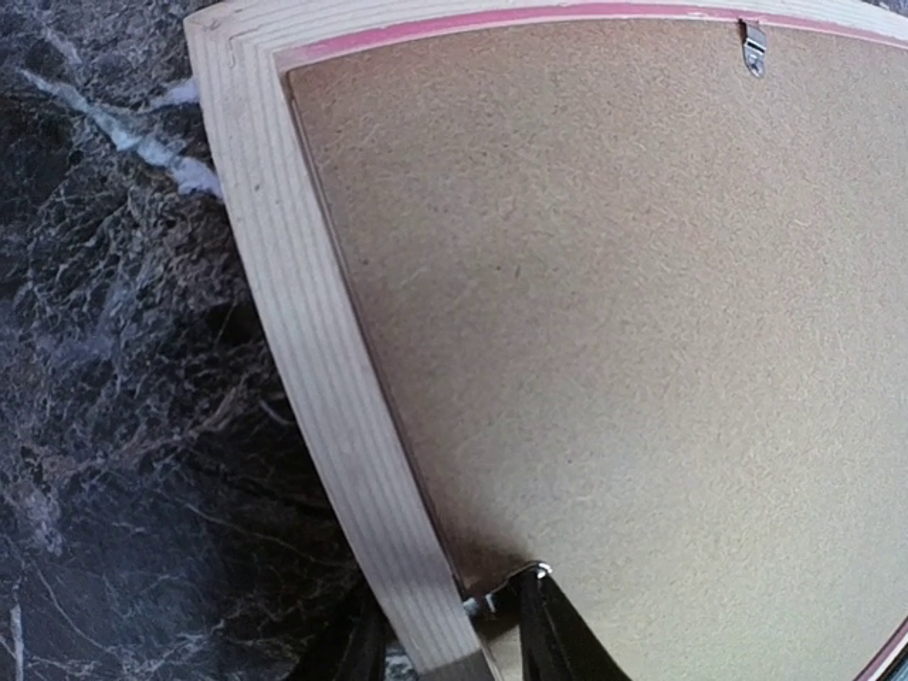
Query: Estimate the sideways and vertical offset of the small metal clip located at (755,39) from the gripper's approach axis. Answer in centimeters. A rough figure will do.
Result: right 10 cm / up 13 cm
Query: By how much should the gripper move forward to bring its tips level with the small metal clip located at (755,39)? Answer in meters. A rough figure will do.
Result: ~0.08 m
